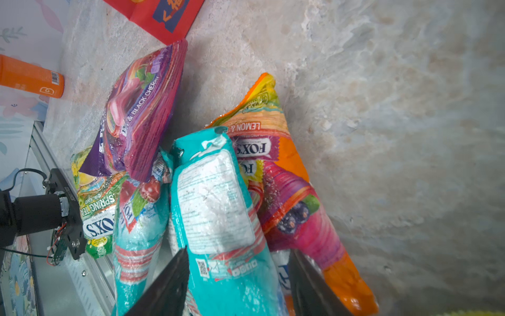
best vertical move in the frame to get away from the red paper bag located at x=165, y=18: down
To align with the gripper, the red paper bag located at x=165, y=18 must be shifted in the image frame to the right.
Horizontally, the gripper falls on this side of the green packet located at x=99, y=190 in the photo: right
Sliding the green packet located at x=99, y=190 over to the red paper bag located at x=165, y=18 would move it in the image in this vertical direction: up.
